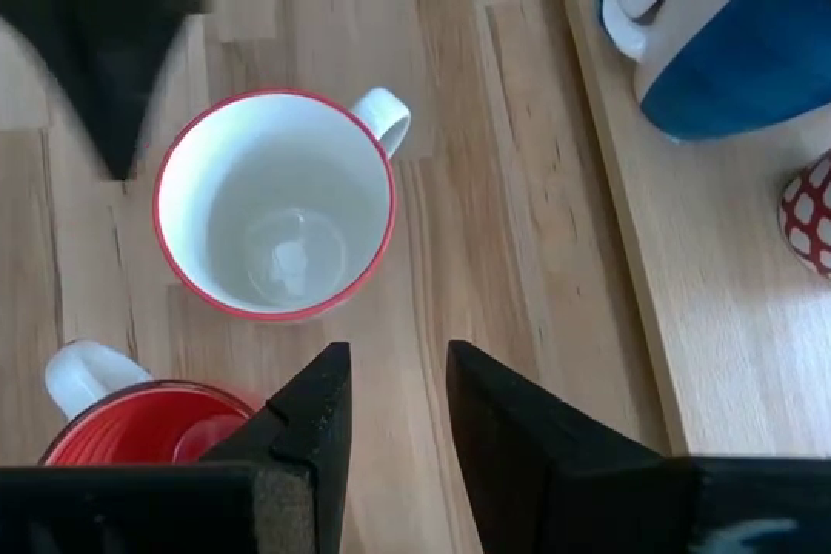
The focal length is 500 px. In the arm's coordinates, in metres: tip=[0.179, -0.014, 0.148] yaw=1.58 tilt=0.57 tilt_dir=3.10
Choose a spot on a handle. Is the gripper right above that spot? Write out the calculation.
Handle: at (88, 370)
Spot straight below the gripper: (366, 378)
Gap right in the picture ≈ -0.105 m
Gap up in the picture ≈ 0.001 m
Picture right, in the arm's axes = (cos(yaw), sin(yaw)) = (cos(1.58), sin(1.58)) = (-0.009, 1.000)
Picture up, in the arm's axes = (-sin(yaw), cos(yaw)) = (-1.000, -0.009)
Move = gap right · picture right + gap up · picture up = -0.105 · (-0.009, 1.000) + 0.001 · (-1.000, -0.009) = (0.000, -0.105) m
Goal = tip + move = (0.179, -0.014) + (0.000, -0.105) = (0.179, -0.119) m
Length of the move = √(0.000² + (-0.105)²) = 0.105 m
Lined up (within 0.02 m)? 0.105 ≥ 0.02, so no
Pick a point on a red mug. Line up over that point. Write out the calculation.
Red mug: at (128, 433)
Spot straight below the gripper: (366, 378)
Gap right in the picture ≈ -0.098 m
Gap up in the picture ≈ -0.023 m
Picture right, in the arm's axes = (cos(yaw), sin(yaw)) = (cos(1.58), sin(1.58)) = (-0.009, 1.000)
Picture up, in the arm's axes = (-sin(yaw), cos(yaw)) = (-1.000, -0.009)
Move = gap right · picture right + gap up · picture up = -0.098 · (-0.009, 1.000) + (-0.023) · (-1.000, -0.009) = (0.024, -0.098) m
Goal = tip + move = (0.179, -0.014) + (0.024, -0.098) = (0.203, -0.112) m
Length of the move = √(0.024² + (-0.098)²) = 0.101 m
Lined up to begin with (within 0.02 m)? 0.101 ≥ 0.02, so no
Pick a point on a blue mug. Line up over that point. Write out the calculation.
Blue mug: at (734, 56)
Spot straight below the gripper: (366, 378)
Gap right in the picture ≈ 0.134 m
Gap up in the picture ≈ 0.117 m
Picture right, in the arm's axes = (cos(yaw), sin(yaw)) = (cos(1.58), sin(1.58)) = (-0.009, 1.000)
Picture up, in the arm's axes = (-sin(yaw), cos(yaw)) = (-1.000, -0.009)
Move = gap right · picture right + gap up · picture up = 0.134 · (-0.009, 1.000) + 0.117 · (-1.000, -0.009) = (-0.118, 0.133) m
Goal = tip + move = (0.179, -0.014) + (-0.118, 0.133) = (0.061, 0.119) m
Length of the move = √((-0.118)² + 0.133²) = 0.178 m
Lined up to begin with (within 0.02 m)? 0.178 ≥ 0.02, so no
